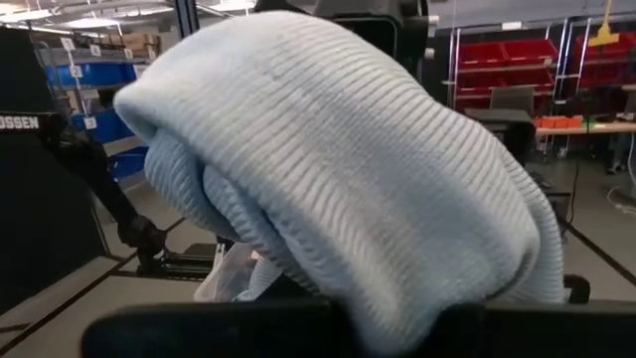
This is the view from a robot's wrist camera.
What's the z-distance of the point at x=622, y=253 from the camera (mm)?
About 2217 millimeters

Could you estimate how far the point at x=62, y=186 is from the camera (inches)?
About 92.4 inches

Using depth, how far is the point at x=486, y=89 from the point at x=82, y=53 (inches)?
About 169.6 inches

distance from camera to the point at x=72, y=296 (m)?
About 2.158 meters

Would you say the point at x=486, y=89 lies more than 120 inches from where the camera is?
Yes

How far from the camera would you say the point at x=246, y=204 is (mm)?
About 70 millimeters

